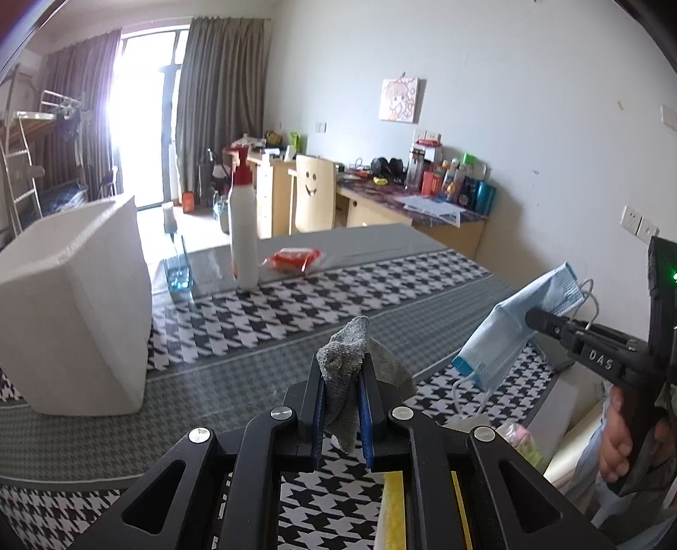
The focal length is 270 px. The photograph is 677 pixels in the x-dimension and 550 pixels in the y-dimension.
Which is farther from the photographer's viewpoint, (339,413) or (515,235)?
(515,235)

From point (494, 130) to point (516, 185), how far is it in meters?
0.278

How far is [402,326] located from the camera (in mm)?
336

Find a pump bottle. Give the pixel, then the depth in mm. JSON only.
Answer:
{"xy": [244, 246], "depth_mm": 335}

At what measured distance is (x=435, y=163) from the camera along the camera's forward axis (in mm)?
1206

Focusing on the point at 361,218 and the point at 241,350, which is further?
the point at 361,218

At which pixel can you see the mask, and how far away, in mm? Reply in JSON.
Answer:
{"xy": [512, 333], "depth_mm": 199}

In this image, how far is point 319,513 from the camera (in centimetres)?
13.5

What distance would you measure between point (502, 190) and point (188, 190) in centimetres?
338.4

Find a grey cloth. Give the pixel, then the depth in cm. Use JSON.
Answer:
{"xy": [345, 351], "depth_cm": 10.9}

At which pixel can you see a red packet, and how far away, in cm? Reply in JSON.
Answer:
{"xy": [293, 259], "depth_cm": 41.6}

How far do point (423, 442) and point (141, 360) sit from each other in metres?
0.271

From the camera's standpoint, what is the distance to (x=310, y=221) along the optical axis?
131.6cm

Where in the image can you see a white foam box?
(73, 312)

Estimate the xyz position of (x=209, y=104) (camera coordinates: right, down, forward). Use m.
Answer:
(-1.646, -2.224, 2.654)

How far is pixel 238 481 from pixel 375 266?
0.443 metres

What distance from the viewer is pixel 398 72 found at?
4.167 feet

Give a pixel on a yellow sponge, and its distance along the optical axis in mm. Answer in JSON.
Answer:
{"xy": [393, 512], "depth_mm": 118}

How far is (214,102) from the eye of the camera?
2684 mm

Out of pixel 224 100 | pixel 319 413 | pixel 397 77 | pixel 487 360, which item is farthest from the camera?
pixel 224 100

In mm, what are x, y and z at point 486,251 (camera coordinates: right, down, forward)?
(709, -120, 1145)

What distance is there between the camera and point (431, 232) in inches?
31.93

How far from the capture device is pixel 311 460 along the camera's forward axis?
5.9 cm
